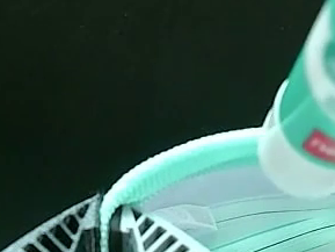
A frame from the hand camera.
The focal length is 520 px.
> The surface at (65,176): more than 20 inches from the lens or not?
no
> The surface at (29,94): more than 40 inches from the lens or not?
no
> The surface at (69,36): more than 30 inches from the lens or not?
no
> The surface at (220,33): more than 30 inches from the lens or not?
no
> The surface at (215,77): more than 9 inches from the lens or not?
yes
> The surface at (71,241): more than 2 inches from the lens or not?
yes
